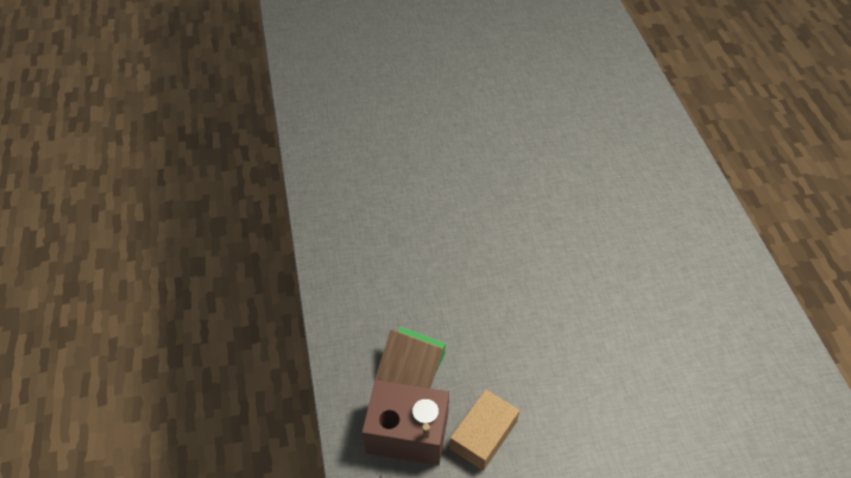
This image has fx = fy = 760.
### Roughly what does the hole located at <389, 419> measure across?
3 centimeters.

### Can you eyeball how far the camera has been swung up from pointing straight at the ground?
38 deg.

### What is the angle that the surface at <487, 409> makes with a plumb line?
90 deg.

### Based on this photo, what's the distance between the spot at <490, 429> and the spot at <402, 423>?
13 centimeters.

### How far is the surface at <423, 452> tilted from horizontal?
90 deg.

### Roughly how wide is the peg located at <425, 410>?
4 centimeters.

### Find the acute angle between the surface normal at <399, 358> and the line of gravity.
41 deg.

